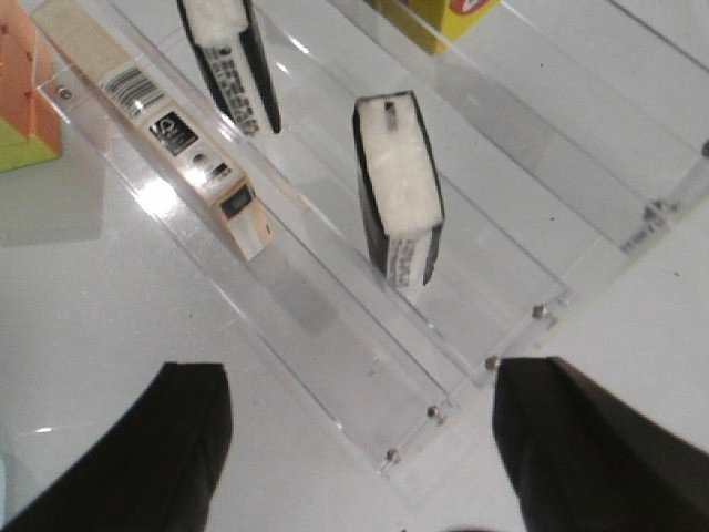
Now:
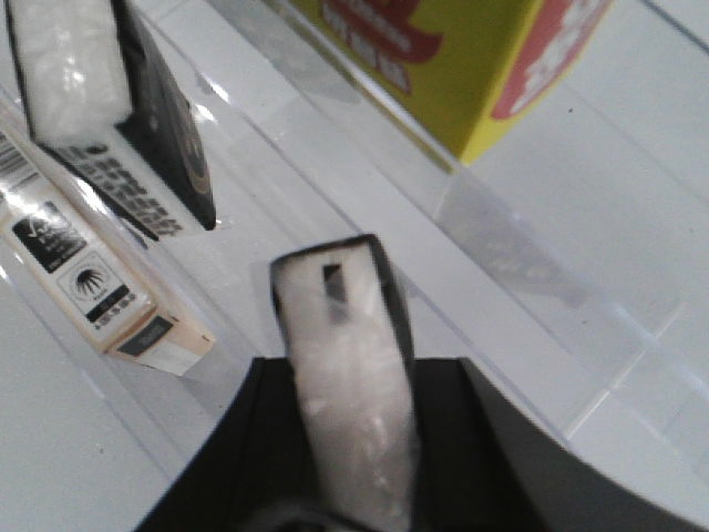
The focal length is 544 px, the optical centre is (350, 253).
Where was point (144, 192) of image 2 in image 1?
[242, 91]
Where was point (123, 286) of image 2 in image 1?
[223, 164]
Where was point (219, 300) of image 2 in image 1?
[274, 211]
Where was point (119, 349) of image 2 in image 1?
[220, 205]
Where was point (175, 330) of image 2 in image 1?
[252, 206]
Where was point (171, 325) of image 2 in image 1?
[251, 199]
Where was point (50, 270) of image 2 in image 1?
[175, 155]
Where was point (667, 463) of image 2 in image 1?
[617, 325]
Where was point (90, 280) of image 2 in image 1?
[201, 160]
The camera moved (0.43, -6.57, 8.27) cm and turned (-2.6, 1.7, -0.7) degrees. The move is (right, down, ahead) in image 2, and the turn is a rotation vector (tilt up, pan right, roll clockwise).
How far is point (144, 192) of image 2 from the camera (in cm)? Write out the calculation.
Same point in image 1: (242, 91)
Lens distortion: small
Corrected for the turn = (242, 91) rotated by (2.6, -1.7, 0.7) degrees = (226, 61)
Disparity in y = 61 - 192 = -131 px
Pixels from centre = 61 - 253 = -192 px
Depth = (focal length * move down - pixels from centre * move ahead) / disparity = (544 * (-6.57) - (-192) * 8.27) / (-131) = (-3574.08 - (-1587.84)) / (-131) = -1986.24 / (-131) = 15.2 cm
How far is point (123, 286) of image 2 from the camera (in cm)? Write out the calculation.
Same point in image 1: (223, 164)
Lens distortion: small
Corrected for the turn = (223, 164) rotated by (2.6, -1.7, 0.7) degrees = (206, 136)
Disparity in y = 136 - 286 = -150 px
Pixels from centre = 136 - 253 = -117 px
Depth = (focal length * move down - pixels from centre * move ahead) / disparity = (544 * (-6.57) - (-117) * 8.27) / (-150) = (-3574.08 - (-967.59)) / (-150) = -2606.49 / (-150) = 17.4 cm
